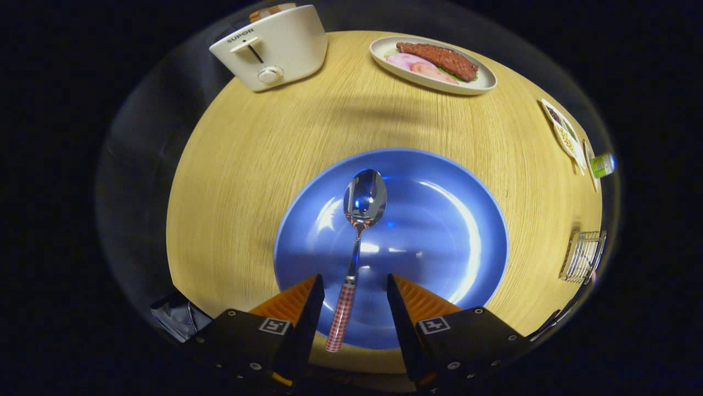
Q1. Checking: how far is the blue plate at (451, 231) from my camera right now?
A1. About 15.2cm.

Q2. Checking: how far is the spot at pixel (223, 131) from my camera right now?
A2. About 20.4cm.

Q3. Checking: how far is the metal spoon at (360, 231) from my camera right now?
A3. About 15.6cm.

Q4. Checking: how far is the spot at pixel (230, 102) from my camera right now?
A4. About 21.2cm.

